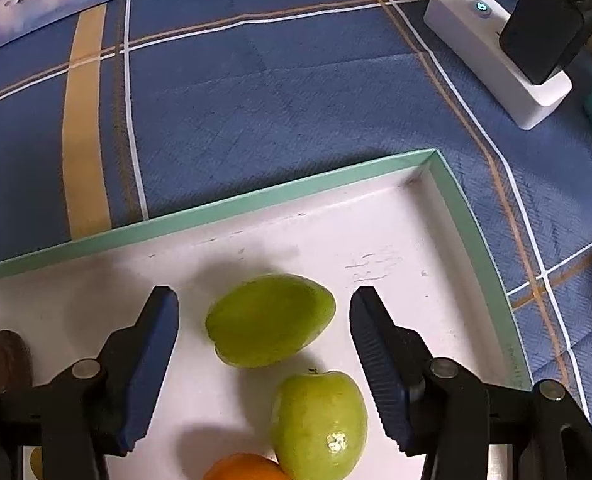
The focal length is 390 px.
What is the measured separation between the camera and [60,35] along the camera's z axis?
236 millimetres

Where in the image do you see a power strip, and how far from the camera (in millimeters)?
[497, 61], 206 millimeters

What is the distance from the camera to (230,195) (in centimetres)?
19.4

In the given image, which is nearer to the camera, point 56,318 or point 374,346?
point 374,346

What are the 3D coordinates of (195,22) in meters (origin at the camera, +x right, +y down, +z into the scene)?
(-0.070, -0.153, 0.235)

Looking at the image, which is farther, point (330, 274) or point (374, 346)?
point (330, 274)

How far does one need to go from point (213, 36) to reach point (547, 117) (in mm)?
241

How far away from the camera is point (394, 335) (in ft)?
0.298

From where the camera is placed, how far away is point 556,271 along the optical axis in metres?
0.189

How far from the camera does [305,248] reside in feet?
0.623

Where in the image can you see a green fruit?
(271, 320)

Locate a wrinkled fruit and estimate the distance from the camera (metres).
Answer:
(1, 360), 0.143 metres

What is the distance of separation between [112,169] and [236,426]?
15.1 cm

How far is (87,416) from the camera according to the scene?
0.059m

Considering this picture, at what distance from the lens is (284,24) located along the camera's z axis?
0.235 meters

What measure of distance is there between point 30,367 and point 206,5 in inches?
10.50

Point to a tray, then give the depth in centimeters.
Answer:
(453, 192), 17.4 centimeters

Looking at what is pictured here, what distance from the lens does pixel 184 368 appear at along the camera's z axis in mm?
171

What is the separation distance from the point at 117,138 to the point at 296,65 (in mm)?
119

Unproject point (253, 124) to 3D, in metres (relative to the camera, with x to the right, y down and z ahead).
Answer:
(-0.023, -0.064, 0.207)

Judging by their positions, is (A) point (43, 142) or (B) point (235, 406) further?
(A) point (43, 142)

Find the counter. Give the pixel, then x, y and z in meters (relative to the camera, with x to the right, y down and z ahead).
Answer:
(264, 78), at (-0.018, -0.098, 0.218)
